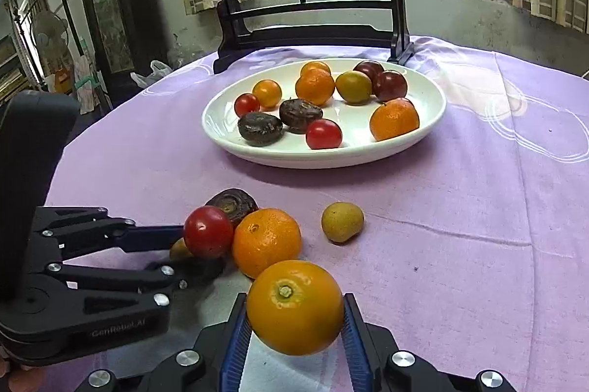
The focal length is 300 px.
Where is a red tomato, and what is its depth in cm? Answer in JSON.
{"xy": [209, 226], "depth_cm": 16.4}
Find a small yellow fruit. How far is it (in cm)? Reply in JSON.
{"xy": [342, 220], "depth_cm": 18.7}
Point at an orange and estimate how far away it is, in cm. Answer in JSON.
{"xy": [293, 302], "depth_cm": 10.2}
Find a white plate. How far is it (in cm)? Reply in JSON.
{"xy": [358, 147], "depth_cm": 20.4}
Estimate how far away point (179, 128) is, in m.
0.358
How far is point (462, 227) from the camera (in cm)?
18.7
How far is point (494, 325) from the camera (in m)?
0.136
